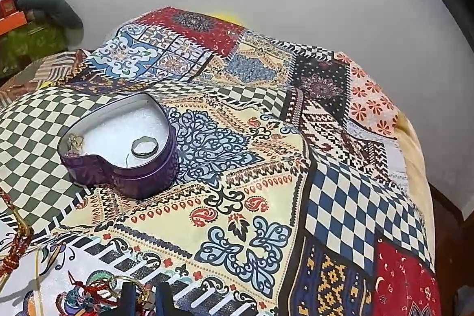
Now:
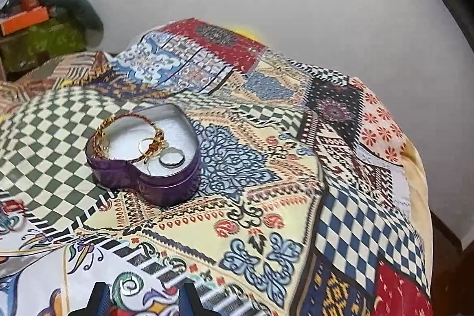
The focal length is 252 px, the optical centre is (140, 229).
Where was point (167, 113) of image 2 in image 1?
[140, 103]
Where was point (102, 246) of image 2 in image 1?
[74, 244]
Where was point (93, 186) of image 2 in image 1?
[69, 184]
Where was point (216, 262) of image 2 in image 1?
[192, 254]
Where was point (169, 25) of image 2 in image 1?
[144, 16]
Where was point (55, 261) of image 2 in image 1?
[29, 263]
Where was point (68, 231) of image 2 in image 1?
[44, 232]
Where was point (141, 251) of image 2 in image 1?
[113, 247]
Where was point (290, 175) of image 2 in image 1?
[273, 155]
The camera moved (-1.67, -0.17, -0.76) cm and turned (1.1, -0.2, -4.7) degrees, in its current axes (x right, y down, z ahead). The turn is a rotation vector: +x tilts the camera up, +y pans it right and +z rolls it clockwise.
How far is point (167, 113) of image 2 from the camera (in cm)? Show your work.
Same point in image 1: (140, 103)
Lens distortion: too large to triangulate
Depth ≈ 23.0 cm
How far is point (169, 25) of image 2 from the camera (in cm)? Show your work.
Same point in image 1: (144, 16)
Lens distortion: too large to triangulate
Depth ≈ 48.8 cm
